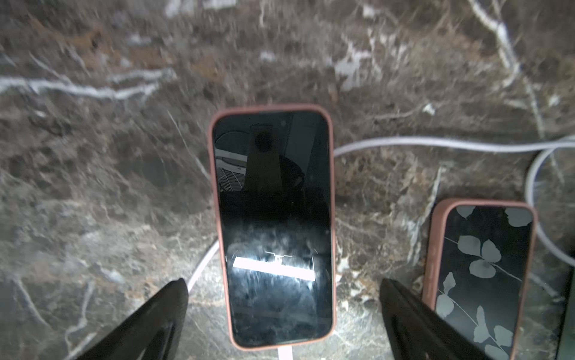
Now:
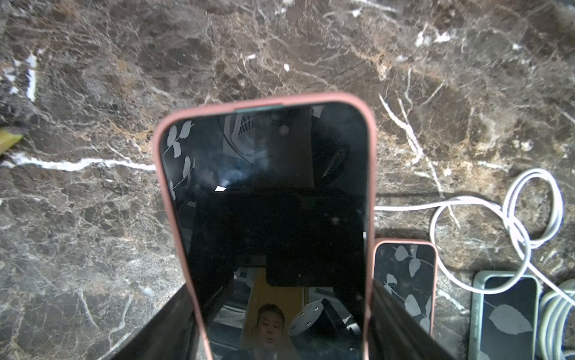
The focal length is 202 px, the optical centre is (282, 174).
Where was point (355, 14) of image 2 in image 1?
out of view
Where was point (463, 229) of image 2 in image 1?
[568, 187]
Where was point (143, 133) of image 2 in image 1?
[85, 37]
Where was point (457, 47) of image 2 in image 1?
out of view
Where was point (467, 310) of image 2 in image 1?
[562, 298]
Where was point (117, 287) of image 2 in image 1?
[70, 271]
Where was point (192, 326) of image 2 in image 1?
on the gripper
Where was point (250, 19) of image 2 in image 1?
out of view
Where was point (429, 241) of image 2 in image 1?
[522, 202]
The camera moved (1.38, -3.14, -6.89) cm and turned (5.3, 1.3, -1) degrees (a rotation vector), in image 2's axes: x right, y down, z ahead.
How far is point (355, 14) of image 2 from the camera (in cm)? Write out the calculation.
In image 1: out of view, so can't triangulate
Estimated depth: about 21.7 cm
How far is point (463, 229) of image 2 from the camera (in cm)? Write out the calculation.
In image 1: (568, 187)
Lens distortion: small
With the camera's turn undone = (568, 187) rotated by (-5.3, -1.3, 1) degrees = (557, 210)
Shift in x = 557 - 463 = 94 px
Pixels from centre = 557 - 282 = 275 px
Depth = (focal length * move right - pixels from centre * move ahead) / shift = (202 * 1.38 - 275 * (-6.89)) / 94 = (278.76 - (-1894.75)) / 94 = 2173.51 / 94 = 23.1 cm
